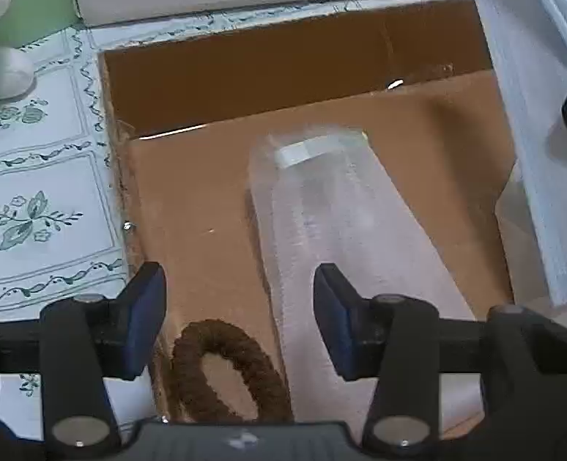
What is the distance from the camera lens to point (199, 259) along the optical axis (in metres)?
0.253

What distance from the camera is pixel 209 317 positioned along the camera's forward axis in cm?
23.6

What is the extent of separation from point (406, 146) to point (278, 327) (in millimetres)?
134

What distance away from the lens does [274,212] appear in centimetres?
23.7

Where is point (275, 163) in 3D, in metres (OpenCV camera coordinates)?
(-0.003, -0.030, 0.246)

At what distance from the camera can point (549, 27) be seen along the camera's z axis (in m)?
0.202

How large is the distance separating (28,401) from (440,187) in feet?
0.744

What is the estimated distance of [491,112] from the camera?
0.322 metres

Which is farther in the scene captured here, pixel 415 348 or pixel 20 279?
pixel 20 279

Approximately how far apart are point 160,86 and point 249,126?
0.057m

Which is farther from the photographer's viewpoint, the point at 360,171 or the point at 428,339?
the point at 360,171

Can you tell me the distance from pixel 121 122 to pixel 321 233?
0.124m

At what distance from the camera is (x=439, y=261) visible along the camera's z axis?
0.798ft

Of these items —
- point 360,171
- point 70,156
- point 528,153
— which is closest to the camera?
point 528,153

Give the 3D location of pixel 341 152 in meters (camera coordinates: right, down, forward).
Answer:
(0.028, -0.037, 0.255)

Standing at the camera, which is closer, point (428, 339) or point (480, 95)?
point (428, 339)

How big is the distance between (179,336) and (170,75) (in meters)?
0.131

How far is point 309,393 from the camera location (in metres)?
0.208

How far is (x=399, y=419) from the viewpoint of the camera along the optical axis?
0.066 meters

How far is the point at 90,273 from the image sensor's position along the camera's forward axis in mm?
246

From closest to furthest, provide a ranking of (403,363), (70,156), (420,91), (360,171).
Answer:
1. (403,363)
2. (360,171)
3. (70,156)
4. (420,91)

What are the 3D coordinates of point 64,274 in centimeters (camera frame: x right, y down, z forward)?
(-10.3, 2.3, 24.5)

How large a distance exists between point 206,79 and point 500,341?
0.229 m
